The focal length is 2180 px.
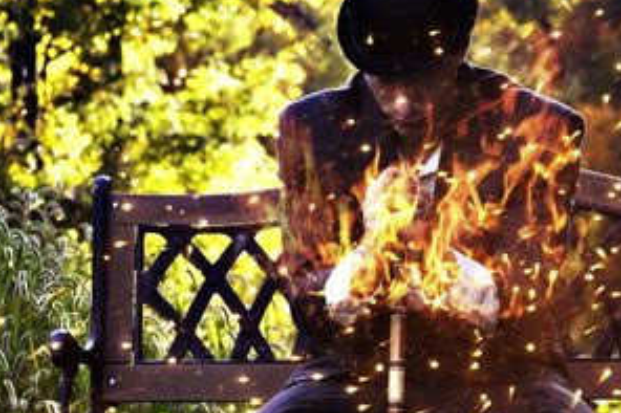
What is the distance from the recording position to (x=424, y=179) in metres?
4.94

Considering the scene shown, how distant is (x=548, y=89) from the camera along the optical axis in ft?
59.9

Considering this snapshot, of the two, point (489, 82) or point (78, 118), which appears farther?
point (78, 118)

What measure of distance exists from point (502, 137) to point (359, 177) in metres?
0.34

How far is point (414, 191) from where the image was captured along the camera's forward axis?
476 cm

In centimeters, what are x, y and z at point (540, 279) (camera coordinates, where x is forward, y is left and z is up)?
(481, -51, -16)

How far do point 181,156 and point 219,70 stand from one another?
821 mm

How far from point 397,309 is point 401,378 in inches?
6.0

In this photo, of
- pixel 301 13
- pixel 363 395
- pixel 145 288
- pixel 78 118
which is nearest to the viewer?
pixel 363 395

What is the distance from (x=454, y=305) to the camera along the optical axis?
180 inches

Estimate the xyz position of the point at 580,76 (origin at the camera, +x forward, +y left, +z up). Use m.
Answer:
(19.34, -2.40, 1.16)

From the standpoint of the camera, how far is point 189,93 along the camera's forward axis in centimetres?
1326

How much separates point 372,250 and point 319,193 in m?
0.45

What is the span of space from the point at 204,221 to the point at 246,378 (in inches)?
18.0

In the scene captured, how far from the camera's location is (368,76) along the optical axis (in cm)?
504

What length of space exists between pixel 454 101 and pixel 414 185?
324 millimetres

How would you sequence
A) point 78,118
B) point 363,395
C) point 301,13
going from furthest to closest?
point 301,13, point 78,118, point 363,395

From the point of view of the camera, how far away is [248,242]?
6.00 meters

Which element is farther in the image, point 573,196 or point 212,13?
point 212,13

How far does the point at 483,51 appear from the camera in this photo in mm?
18981

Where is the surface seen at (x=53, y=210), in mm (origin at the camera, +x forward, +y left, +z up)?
(10043, 1176, -20)

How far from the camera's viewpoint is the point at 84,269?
9.27 meters

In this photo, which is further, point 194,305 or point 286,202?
point 194,305
